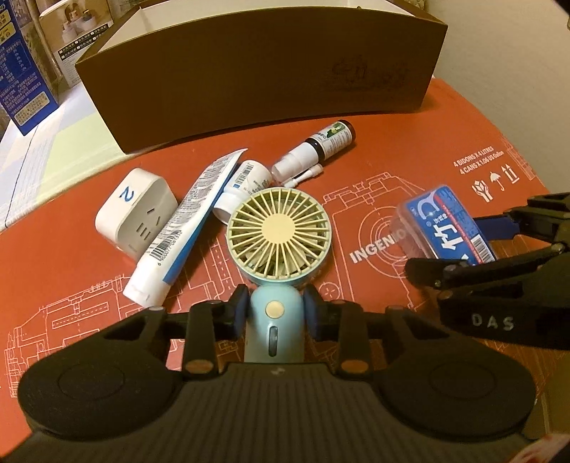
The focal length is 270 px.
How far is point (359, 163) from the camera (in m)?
0.22
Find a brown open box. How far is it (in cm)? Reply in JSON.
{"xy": [264, 68], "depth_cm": 19.3}
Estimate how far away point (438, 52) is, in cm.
18.7
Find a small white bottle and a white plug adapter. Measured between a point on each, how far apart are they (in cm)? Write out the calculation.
Small white bottle: at (244, 187), depth ≈ 18.3 cm
White plug adapter: at (137, 212), depth ≈ 15.8 cm
Gap in the image plane ≈ 7.1 cm
Depth gap = 18.3 - 15.8 = 2.5 cm
Distance = sqrt(gap in the image plane^2 + depth gap^2) = sqrt(7.1^2 + 2.5^2) = 7.5 cm
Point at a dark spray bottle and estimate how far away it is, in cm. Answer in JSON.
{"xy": [317, 148], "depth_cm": 20.7}
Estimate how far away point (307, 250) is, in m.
0.14
